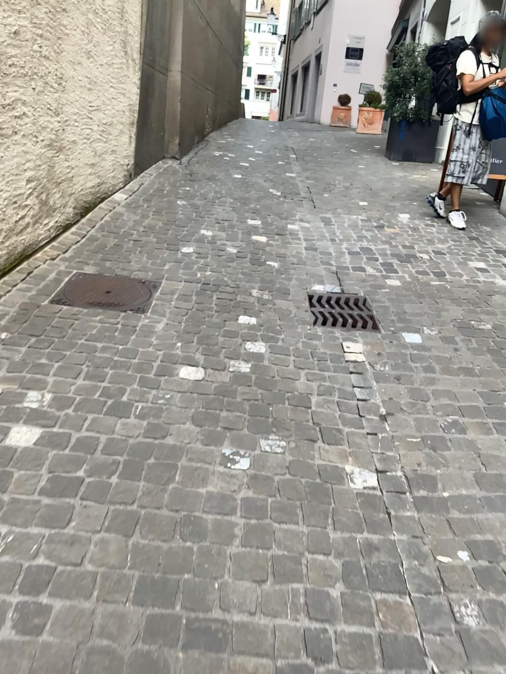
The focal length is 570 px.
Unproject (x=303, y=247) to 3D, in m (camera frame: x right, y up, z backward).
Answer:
(0.38, 0.61, -4.20)

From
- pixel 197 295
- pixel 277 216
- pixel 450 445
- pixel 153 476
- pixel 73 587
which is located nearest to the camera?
pixel 73 587

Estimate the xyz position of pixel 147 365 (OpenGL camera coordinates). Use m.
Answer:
(-0.45, -0.16, -2.45)

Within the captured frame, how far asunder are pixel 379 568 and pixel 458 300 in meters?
2.28

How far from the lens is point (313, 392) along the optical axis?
7.93 feet

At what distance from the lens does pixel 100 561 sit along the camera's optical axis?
4.92 feet

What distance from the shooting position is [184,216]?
4.68 m

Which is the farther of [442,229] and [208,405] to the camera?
[442,229]

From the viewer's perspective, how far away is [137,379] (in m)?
2.34

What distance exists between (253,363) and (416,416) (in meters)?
0.74

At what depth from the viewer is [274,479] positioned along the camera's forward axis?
188cm

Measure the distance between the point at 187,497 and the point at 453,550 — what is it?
0.82 meters

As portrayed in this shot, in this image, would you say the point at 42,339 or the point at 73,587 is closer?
the point at 73,587

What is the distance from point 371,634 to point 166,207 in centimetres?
402

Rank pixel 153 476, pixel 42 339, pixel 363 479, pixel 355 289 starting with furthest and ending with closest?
1. pixel 355 289
2. pixel 42 339
3. pixel 363 479
4. pixel 153 476

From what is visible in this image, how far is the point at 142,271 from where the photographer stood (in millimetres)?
3494

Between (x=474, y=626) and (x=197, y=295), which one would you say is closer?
(x=474, y=626)

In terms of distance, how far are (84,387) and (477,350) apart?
1.93m

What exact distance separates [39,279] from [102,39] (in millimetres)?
2213

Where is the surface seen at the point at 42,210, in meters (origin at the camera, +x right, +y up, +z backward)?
(-1.27, 0.72, -3.42)

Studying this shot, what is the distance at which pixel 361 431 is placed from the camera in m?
2.20

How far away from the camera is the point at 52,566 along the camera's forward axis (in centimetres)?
147

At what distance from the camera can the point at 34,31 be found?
3121 millimetres
